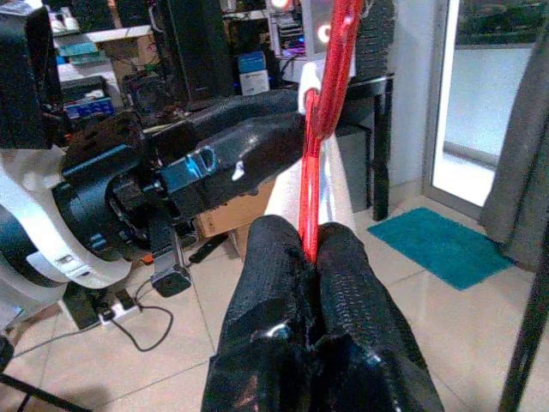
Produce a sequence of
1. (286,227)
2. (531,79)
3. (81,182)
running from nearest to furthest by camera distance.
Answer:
1. (286,227)
2. (81,182)
3. (531,79)

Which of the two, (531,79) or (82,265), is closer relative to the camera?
(82,265)

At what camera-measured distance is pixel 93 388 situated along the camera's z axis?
37.88 inches

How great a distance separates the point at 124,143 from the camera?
132mm

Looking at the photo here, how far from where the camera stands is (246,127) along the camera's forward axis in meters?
0.131

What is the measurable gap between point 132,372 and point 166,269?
1022mm

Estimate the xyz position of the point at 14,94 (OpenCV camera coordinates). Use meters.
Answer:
(-0.082, -0.035, 0.111)

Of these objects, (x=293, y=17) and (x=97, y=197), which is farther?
(x=293, y=17)

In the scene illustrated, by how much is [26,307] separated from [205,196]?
0.092 meters

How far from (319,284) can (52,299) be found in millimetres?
144

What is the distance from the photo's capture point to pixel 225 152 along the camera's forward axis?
0.133 m

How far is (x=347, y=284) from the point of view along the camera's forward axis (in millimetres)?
67

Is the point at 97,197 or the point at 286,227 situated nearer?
the point at 286,227

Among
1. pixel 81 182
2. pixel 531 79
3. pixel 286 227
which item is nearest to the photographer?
pixel 286 227

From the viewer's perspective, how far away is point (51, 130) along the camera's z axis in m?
0.125

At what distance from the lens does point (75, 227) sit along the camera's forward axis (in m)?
0.138

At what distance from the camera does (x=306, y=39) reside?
1.029 metres

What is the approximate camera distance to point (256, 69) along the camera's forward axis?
1116 millimetres

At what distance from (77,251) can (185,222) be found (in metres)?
0.044

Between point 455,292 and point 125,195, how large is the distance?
3.674ft

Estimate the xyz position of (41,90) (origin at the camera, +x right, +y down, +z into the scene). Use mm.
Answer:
(-78, -38, 117)

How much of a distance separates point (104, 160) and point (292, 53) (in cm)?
113.0

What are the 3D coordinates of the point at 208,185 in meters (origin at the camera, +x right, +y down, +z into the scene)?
(-0.025, -0.007, 0.140)
